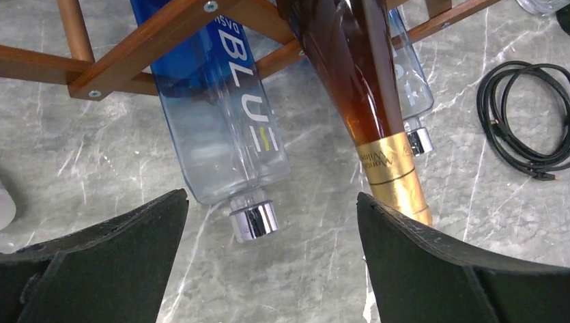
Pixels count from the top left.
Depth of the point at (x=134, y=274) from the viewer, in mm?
The camera is 96 mm from the point at (x=134, y=274).
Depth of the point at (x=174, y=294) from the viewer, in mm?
The camera is 258 mm from the point at (x=174, y=294).
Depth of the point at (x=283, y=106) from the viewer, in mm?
The camera is 318 mm from the point at (x=283, y=106).
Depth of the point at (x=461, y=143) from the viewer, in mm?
The camera is 371 mm from the point at (x=461, y=143).
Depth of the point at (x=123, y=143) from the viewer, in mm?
The camera is 270 mm from the point at (x=123, y=143).
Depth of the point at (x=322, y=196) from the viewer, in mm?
The camera is 311 mm from the point at (x=322, y=196).
